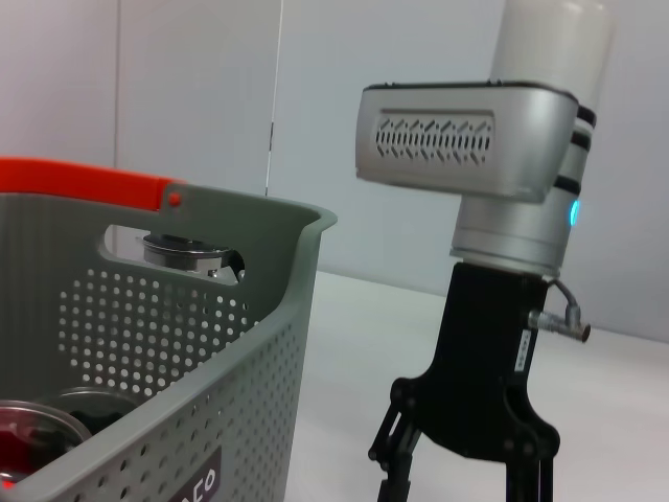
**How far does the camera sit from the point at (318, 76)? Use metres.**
I'd say 0.906 m.

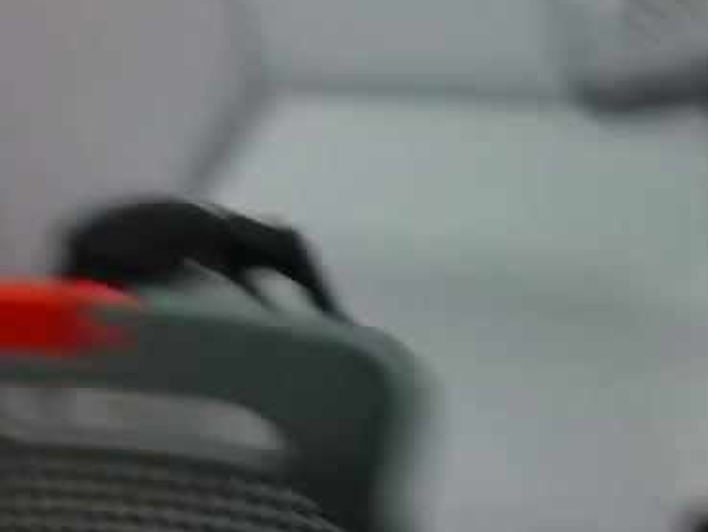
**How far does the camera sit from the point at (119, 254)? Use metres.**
I'd say 0.549 m.

